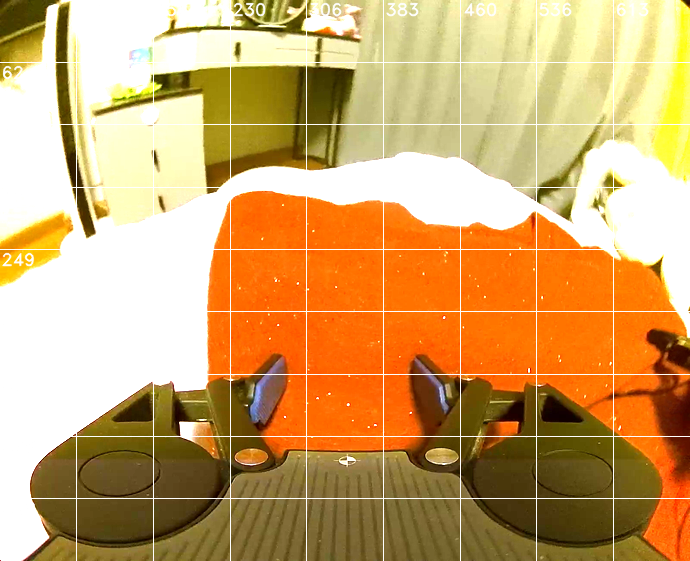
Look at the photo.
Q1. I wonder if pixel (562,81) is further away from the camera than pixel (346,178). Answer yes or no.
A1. Yes.

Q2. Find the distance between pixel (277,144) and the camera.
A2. The camera is 172.5 cm from pixel (277,144).

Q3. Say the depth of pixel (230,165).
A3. Somewhere near 156.6 cm.

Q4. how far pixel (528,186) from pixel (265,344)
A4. Somewhere around 115.7 cm.

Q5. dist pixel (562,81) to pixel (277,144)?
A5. 150.5 cm or so.

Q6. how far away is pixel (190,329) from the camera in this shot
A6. Looks like 18.0 cm.

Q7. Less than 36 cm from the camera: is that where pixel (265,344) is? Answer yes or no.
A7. Yes.

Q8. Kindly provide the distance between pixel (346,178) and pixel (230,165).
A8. Around 143.1 cm, point to point.

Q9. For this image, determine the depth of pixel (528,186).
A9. I'd say 99.9 cm.

